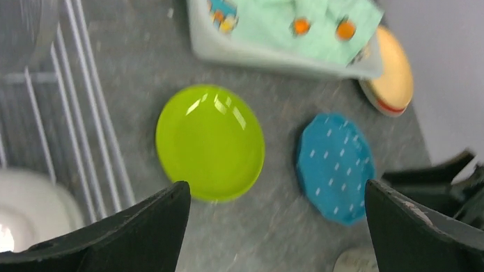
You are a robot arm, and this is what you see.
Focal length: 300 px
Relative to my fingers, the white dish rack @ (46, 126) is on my left.
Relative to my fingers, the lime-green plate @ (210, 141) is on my left.
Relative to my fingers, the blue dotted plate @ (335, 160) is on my right.
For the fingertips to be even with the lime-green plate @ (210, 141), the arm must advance 17.8 cm.
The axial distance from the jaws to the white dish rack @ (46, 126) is 12.3 cm.
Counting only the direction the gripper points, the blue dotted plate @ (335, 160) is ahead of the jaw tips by 24.4 cm.
